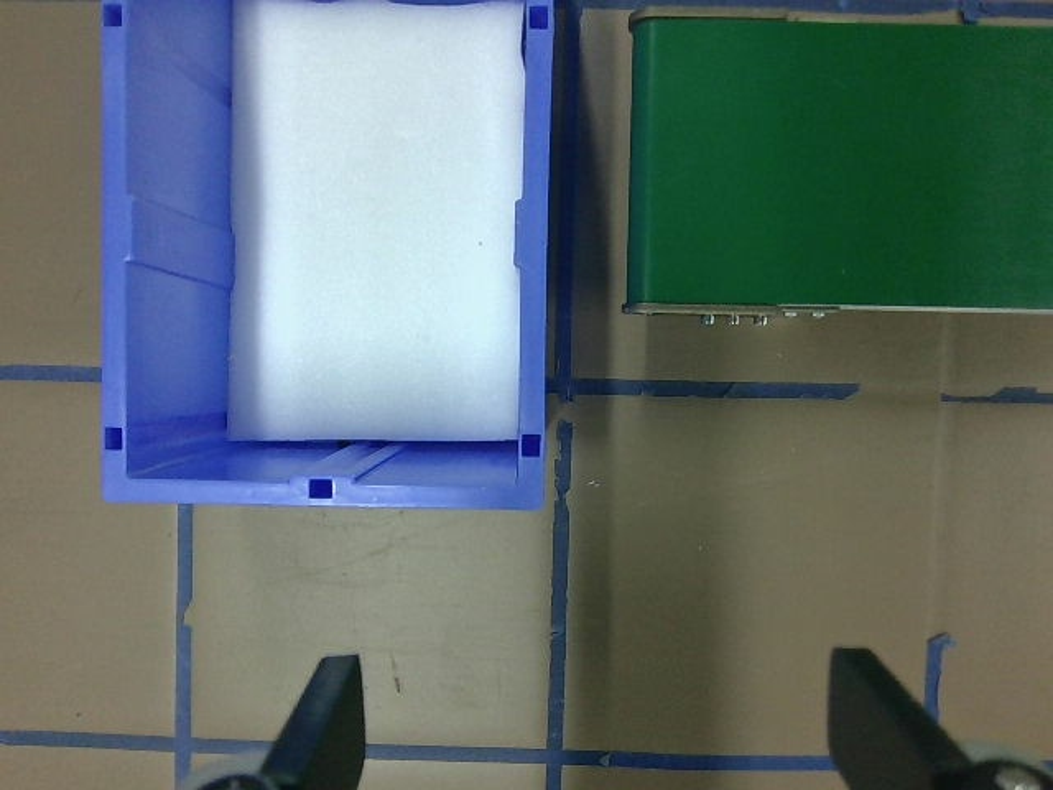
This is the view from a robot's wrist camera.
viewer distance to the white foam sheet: 447 mm
